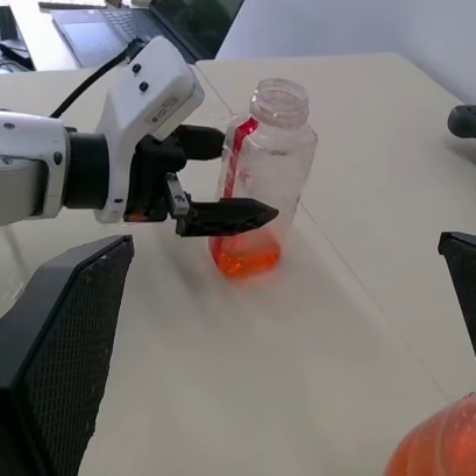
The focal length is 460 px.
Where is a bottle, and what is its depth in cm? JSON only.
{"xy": [269, 142], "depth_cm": 29.6}
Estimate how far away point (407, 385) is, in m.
0.329
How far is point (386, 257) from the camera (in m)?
0.426
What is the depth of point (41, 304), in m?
0.068
